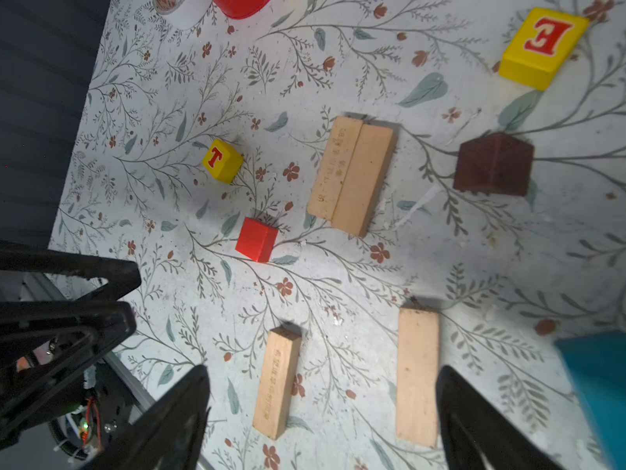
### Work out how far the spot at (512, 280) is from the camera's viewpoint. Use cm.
~15.3 cm

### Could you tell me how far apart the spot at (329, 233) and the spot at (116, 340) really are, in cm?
~14.5 cm

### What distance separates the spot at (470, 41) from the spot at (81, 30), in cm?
~65.5 cm

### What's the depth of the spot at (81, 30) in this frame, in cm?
~48.9 cm

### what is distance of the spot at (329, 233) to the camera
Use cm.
~21.5 cm

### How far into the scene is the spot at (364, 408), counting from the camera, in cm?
~19.2 cm

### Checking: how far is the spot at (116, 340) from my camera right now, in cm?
~11.8 cm

